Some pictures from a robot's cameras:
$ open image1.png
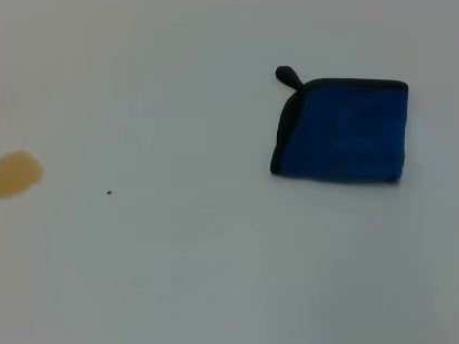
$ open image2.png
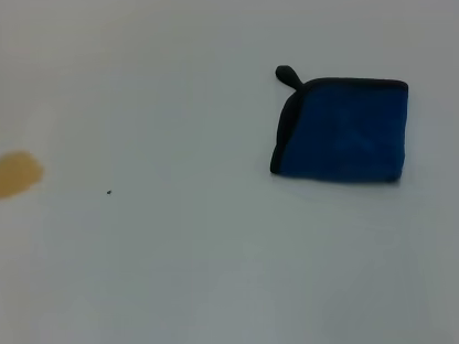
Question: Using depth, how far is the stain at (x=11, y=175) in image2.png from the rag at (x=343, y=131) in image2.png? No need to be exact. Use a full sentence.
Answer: The straight-line distance between the stain at (x=11, y=175) in image2.png and the rag at (x=343, y=131) in image2.png is 30 cm.

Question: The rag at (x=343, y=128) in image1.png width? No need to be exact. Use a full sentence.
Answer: The span of the rag at (x=343, y=128) in image1.png from edge to edge is 11 cm.

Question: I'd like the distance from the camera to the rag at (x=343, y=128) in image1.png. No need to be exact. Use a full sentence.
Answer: By my estimate, the rag at (x=343, y=128) in image1.png is 60 cm from the camera.

